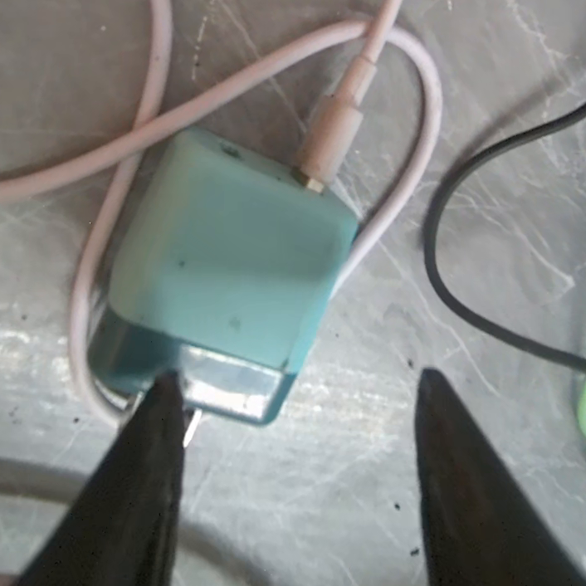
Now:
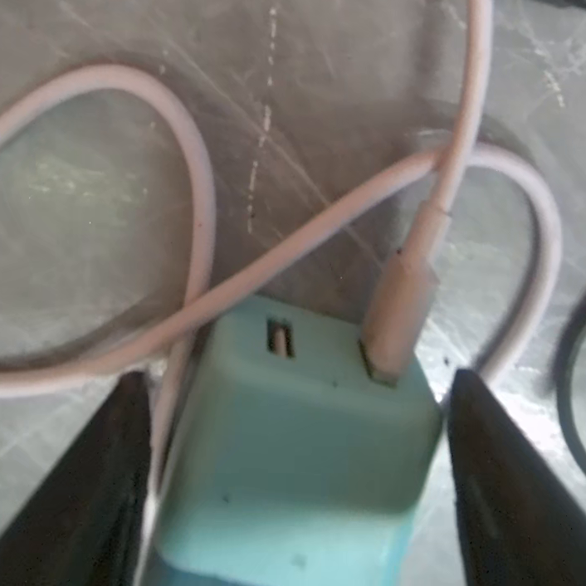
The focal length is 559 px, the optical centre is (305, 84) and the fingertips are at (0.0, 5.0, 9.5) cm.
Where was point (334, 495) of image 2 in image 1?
[270, 269]
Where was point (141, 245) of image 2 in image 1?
[93, 79]
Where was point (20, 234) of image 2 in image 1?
out of view
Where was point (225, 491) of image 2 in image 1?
[181, 257]
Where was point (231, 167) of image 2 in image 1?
[184, 18]
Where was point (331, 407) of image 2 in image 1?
[276, 196]
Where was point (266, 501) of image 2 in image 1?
[215, 270]
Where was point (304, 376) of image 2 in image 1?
[254, 170]
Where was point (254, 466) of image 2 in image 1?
[208, 239]
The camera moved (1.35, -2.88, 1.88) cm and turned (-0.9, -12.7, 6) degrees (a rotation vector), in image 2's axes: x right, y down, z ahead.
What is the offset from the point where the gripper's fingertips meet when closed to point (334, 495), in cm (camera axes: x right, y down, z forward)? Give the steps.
Same point in image 1: (270, 269)
Lens distortion: small
Corrected for the turn = (270, 269) rotated by (0.9, 12.7, -6) degrees = (414, 258)
Shift in y = 258 − 495 = -237 px
Pixels from centre = 258 − 84 = 174 px
Depth = (focal length × move down − pixels from centre × move ahead) ÷ shift = (559 × (-2.88) − 174 × 1.88) ÷ (-237) = (-1609.92 − 327.12) ÷ (-237) = -1937.04 ÷ (-237) = 8.2 cm
Right of the camera ≈ 0.4 cm
Down from the camera ≈ 5.7 cm
From the fingertips = (right, down, depth) − fingertips = (0.4, 5.7, 8.2) − (0.0, 5.0, 9.5) = (0.4, 0.7, -1.3) cm
Between the fingers? yes
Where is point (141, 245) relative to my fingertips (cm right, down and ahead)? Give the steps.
Same point in image 1: (93, 79)
Lens distortion: small
Corrected for the turn = (93, 79) rotated by (0.9, 12.7, -6) degrees = (226, 85)
Shift in y = 85 − 245 = -160 px
Pixels from centre = 85 − 84 = 1 px
Depth = (focal length × move down − pixels from centre × move ahead) ÷ shift = (559 × (-2.88) − 1 × 1.88) ÷ (-160) = (-1609.92 − 1.88) ÷ (-160) = -1611.8 ÷ (-160) = 10.1 cm
Right of the camera ≈ -2.9 cm
Down from the camera ≈ 2.7 cm
From the fingertips = (right, down, depth) − fingertips = (-2.9, 2.7, 10.1) − (0.0, 5.0, 9.5) = (-2.9, -2.3, 0.6) cm
Between the fingers? no
